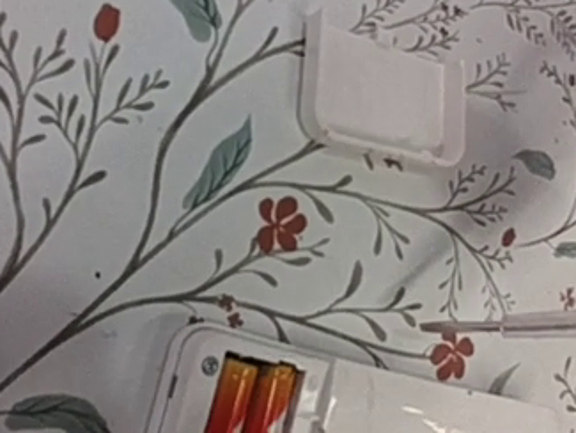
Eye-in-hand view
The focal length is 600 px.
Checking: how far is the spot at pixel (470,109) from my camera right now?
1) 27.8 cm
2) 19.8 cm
2
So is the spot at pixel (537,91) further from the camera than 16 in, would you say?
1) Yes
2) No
2
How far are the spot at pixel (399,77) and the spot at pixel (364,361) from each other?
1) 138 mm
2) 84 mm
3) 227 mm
2
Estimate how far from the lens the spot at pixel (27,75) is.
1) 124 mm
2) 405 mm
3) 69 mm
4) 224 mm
1
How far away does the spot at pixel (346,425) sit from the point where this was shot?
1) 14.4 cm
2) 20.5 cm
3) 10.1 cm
1
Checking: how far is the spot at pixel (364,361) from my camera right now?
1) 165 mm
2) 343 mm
1
